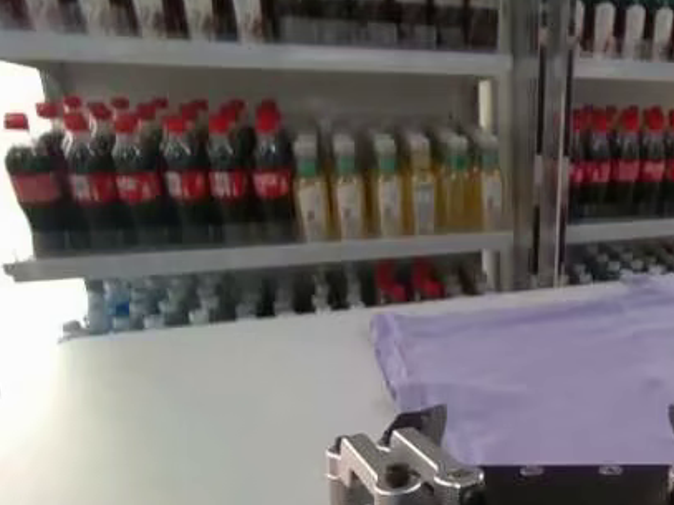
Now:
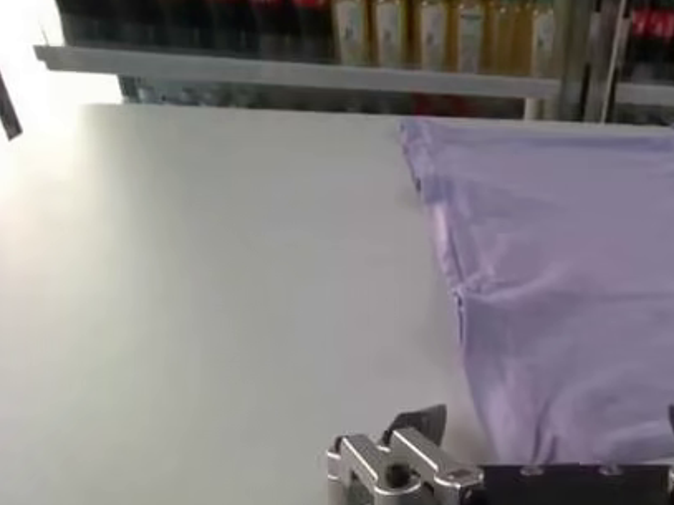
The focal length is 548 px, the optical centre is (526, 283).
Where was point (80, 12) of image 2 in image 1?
[51, 228]
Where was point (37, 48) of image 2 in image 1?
[6, 266]
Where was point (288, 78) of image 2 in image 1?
[255, 261]
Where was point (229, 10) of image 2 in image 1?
[197, 208]
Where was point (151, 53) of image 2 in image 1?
[121, 255]
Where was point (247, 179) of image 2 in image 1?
[228, 409]
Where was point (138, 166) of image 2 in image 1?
[121, 410]
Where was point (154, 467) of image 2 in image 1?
out of view
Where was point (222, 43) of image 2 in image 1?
[190, 237]
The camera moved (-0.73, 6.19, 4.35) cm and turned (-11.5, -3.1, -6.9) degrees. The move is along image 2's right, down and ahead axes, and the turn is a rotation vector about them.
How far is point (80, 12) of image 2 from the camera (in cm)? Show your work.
Same point in image 1: (51, 228)
Lens distortion: small
With the camera's turn undone = (51, 228) rotated by (11.5, 3.1, 6.9) degrees = (95, 62)
Disparity in y = 62 − 12 = 50 px
Pixels from centre = 62 − 283 = -221 px
Depth = (focal length × move down − pixels from centre × move ahead) ÷ disparity = (548 × 6.19 − (-221) × 4.35) ÷ 50 = (3392.12 − (-961.35)) ÷ 50 = 4353.47 ÷ 50 = 87.1 cm
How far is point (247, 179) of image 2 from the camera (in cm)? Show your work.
Same point in image 1: (228, 409)
Lens distortion: small
With the camera's turn undone = (228, 409) rotated by (11.5, 3.1, 6.9) degrees = (265, 262)
Disparity in y = 262 − 179 = 83 px
Pixels from centre = 262 − 283 = -21 px
Depth = (focal length × move down − pixels from centre × move ahead) ÷ disparity = (548 × 6.19 − (-21) × 4.35) ÷ 83 = (3392.12 − (-91.35)) ÷ 83 = 3483.47 ÷ 83 = 42.0 cm
